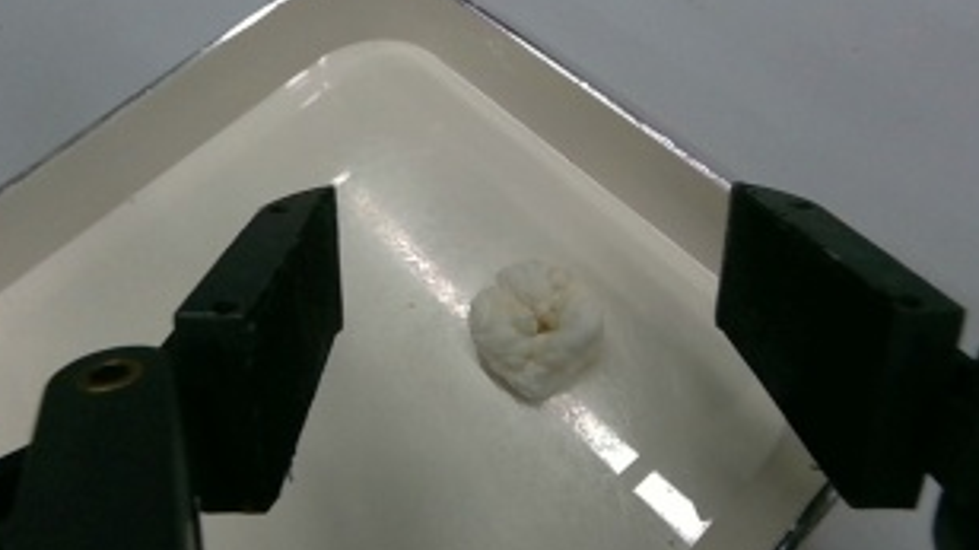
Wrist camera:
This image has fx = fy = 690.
1. would the white puff at (535, 316) be more than 4 cm across
(Y/N)
N
2. the depth at the shallow white tray at (367, 90) in cm?
17.0 cm
3. Depth reading at the white puff at (535, 316) in cm?
12.1 cm
